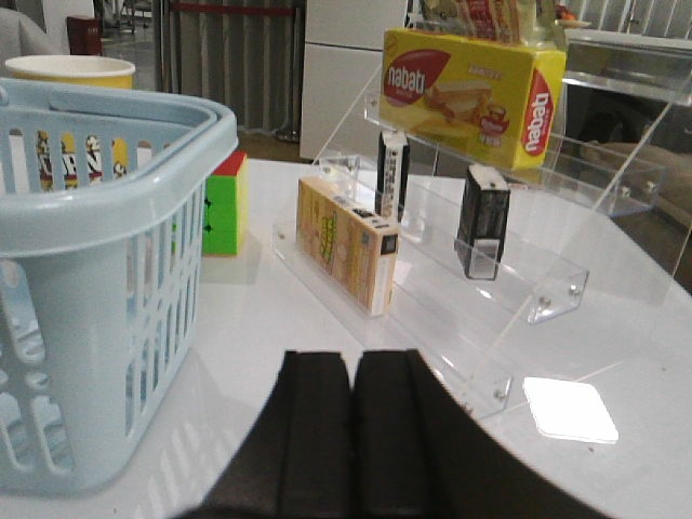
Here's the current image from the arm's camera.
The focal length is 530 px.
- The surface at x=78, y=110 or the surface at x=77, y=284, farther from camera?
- The surface at x=78, y=110
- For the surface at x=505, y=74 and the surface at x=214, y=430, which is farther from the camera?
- The surface at x=505, y=74
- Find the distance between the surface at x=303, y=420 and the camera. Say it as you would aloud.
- Nine centimetres
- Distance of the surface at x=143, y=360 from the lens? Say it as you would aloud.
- Thirty-one centimetres
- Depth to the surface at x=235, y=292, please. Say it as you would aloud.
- Fifty-one centimetres
